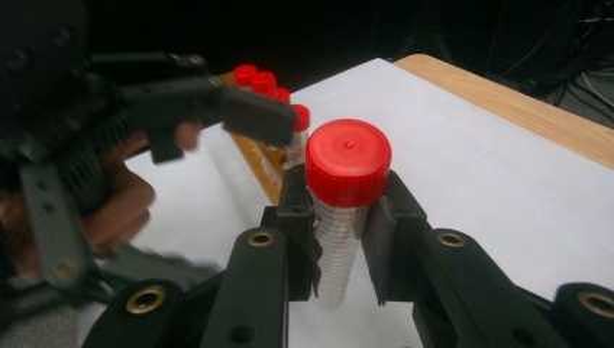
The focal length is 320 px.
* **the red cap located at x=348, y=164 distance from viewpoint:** 6.3 centimetres.
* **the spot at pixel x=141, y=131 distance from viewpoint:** 15.6 centimetres.
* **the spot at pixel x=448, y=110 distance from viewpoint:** 41.4 centimetres.
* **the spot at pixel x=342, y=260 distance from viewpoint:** 9.5 centimetres.
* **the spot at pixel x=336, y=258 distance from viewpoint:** 9.4 centimetres.
